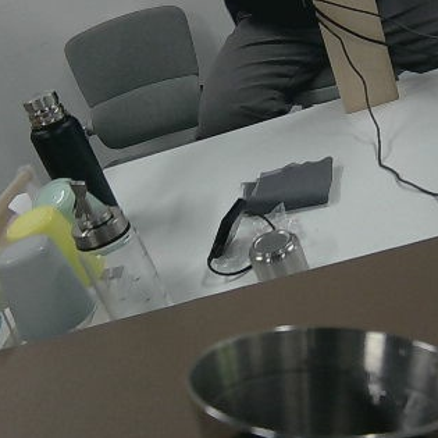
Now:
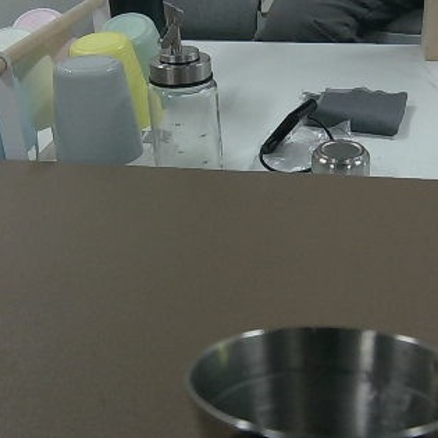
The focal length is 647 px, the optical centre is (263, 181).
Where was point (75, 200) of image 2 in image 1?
[35, 381]
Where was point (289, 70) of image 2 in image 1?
[227, 162]
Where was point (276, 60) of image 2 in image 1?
[214, 156]
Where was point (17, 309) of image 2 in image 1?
out of view
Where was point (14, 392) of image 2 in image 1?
out of view
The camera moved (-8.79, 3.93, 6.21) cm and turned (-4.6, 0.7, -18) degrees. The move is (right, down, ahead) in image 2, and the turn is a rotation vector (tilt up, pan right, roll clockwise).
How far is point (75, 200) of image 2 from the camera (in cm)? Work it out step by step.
Match in image 1: (35, 381)
Lens distortion: small
Corrected for the turn = (35, 381) rotated by (4.6, -0.7, 18) degrees = (-12, 247)
Disparity in x = -12 - 75 = -87 px
Pixels from centre = -12 - 263 = -275 px
Depth = (focal length * move right - pixels from centre * move ahead) / disparity = (647 * (-8.79) - (-275) * 6.21) / (-87) = (-5687.13 - (-1707.75)) / (-87) = -3979.38 / (-87) = 45.7 cm
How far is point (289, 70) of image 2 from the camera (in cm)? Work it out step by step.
Match in image 1: (227, 162)
Lens distortion: small
Corrected for the turn = (227, 162) rotated by (4.6, -0.7, 18) degrees = (235, 99)
Disparity in x = 235 - 289 = -54 px
Pixels from centre = 235 - 263 = -28 px
Depth = (focal length * move right - pixels from centre * move ahead) / disparity = (647 * (-8.79) - (-28) * 6.21) / (-54) = (-5687.13 - (-173.88)) / (-54) = -5513.25 / (-54) = 102.1 cm
